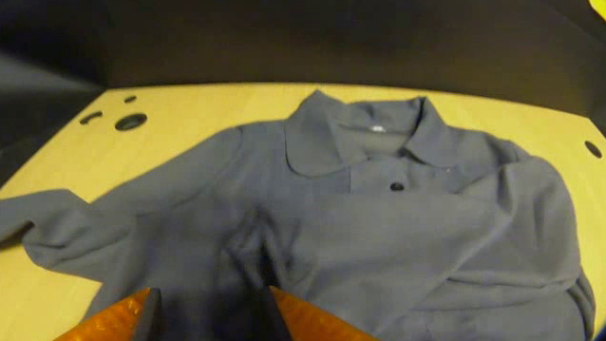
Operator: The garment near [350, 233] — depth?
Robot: 23.0 centimetres
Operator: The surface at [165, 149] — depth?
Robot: 36.5 centimetres
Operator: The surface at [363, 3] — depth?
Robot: 35.8 centimetres
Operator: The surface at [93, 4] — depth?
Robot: 29.9 centimetres
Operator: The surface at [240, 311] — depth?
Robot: 19.5 centimetres
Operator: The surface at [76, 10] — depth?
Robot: 30.0 centimetres
